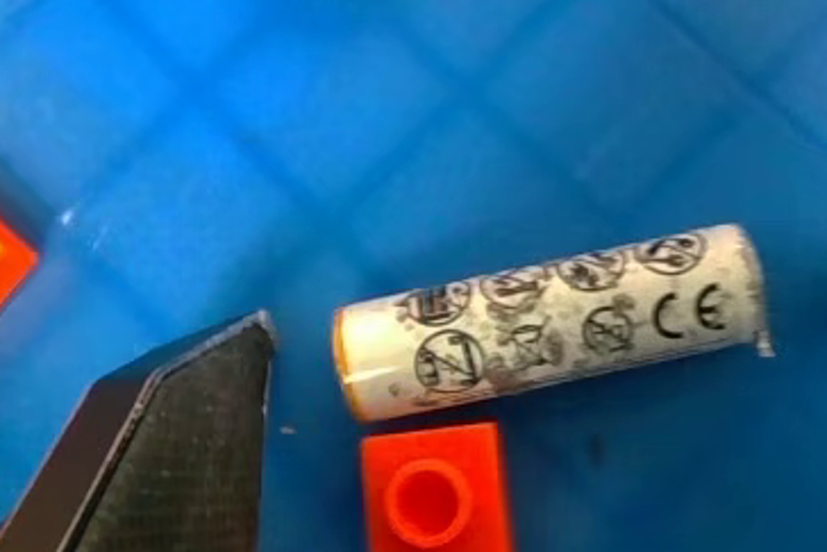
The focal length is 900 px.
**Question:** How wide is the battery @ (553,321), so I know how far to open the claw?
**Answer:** 1.4 cm.

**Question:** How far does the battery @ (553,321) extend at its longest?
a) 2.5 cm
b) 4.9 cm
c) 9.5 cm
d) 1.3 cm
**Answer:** b) 4.9 cm

